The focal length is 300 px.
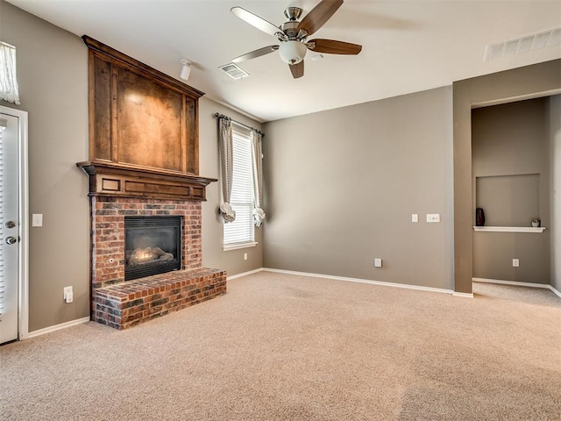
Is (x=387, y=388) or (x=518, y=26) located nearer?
(x=387, y=388)

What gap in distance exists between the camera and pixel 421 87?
4.42 metres

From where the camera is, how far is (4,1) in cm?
261

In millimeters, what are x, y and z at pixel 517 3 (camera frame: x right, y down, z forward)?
(2114, -1849, 2641)

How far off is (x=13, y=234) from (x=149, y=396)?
200cm

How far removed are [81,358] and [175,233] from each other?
2112 millimetres

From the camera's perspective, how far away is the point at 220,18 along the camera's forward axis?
2.83 m

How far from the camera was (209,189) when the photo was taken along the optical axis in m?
4.86

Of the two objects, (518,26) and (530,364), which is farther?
(518,26)

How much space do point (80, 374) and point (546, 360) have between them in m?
3.52

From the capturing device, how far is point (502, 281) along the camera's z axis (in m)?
4.92

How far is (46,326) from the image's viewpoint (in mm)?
2857

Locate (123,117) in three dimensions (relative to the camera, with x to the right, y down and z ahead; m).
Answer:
(-1.89, -1.12, 3.55)

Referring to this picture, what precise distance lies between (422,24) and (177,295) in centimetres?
390

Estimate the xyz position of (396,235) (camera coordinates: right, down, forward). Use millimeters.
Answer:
(1868, 402, 4762)

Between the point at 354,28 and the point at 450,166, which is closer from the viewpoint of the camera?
the point at 354,28

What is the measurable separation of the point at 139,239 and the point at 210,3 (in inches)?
108

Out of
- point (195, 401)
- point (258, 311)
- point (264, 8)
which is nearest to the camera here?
point (195, 401)

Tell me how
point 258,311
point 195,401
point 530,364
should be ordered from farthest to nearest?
point 258,311 > point 530,364 > point 195,401

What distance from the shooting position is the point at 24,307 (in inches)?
106

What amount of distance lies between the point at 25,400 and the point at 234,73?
3742 mm

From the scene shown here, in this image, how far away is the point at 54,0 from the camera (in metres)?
2.58

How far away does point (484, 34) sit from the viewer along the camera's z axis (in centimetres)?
309
